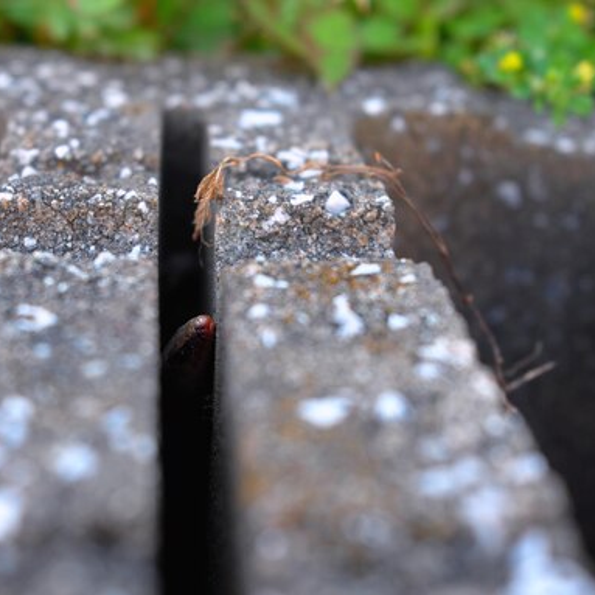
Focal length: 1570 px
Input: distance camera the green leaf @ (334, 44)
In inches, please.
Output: 14.3 inches.
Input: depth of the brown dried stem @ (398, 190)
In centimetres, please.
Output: 30.3 centimetres.
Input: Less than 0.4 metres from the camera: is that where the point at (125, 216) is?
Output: Yep.
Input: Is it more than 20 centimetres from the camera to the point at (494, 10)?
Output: Yep.
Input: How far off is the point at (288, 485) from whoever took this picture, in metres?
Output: 0.222 metres.
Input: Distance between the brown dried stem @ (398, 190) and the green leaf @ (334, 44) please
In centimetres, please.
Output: 7.1 centimetres.
